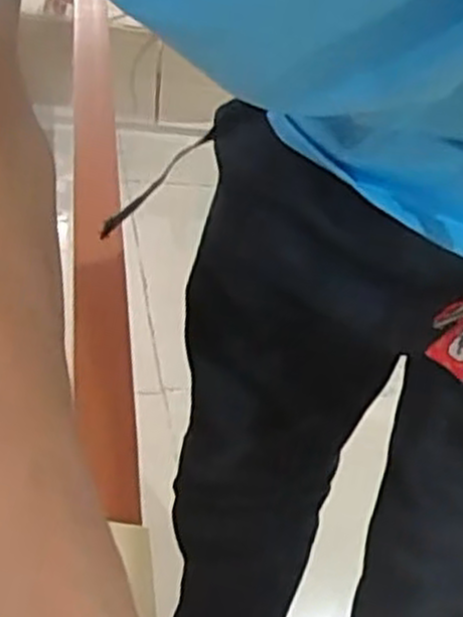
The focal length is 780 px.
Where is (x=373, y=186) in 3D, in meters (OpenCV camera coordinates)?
(0.090, -0.077, 0.520)

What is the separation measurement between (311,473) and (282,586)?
0.209 metres

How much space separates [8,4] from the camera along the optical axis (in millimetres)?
333

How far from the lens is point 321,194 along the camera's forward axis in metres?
0.548

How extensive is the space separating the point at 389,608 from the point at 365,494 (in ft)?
0.880

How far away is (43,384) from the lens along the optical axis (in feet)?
0.908

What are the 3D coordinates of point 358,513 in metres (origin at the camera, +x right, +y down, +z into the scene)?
(0.143, 0.234, 0.884)

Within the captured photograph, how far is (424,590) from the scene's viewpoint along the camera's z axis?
0.569 metres

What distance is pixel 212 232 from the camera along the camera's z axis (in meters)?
0.666

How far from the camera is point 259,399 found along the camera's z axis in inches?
28.55

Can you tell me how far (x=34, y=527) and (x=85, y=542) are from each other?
17mm

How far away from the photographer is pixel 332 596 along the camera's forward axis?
95.7 centimetres

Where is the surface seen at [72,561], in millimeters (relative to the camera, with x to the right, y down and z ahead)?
(-51, 82, 242)

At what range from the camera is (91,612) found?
0.237 meters

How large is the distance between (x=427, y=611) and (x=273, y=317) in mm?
247

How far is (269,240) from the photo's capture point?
0.587m

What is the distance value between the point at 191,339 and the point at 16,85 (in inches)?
16.25
